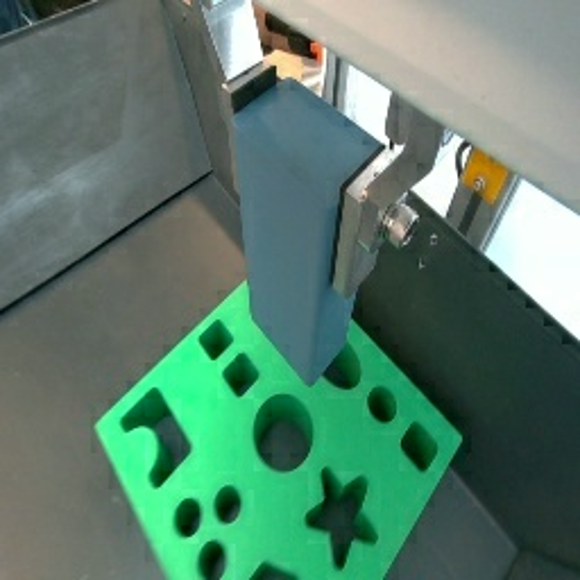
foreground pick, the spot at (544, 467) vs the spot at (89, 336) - the spot at (544, 467)
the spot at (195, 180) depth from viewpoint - 51.9 cm
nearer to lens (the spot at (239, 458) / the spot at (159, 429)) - the spot at (239, 458)
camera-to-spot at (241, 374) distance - 36.2 cm
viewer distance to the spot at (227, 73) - 12.8 cm
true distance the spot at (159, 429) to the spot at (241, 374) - 9.2 cm
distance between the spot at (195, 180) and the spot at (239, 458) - 33.1 cm
